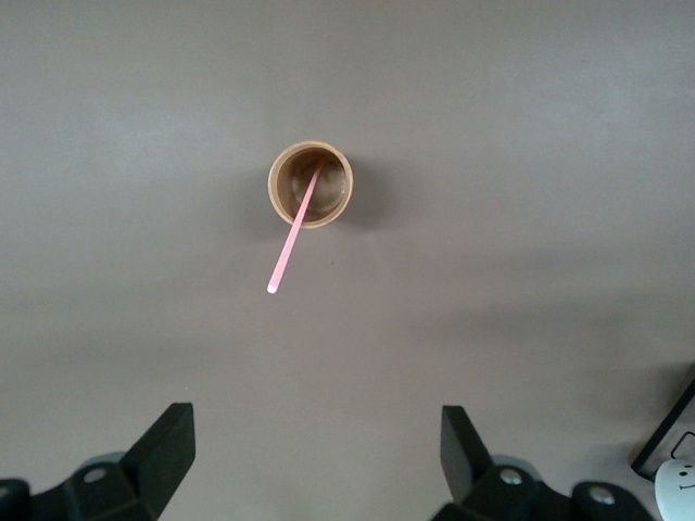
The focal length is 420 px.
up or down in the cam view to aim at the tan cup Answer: up
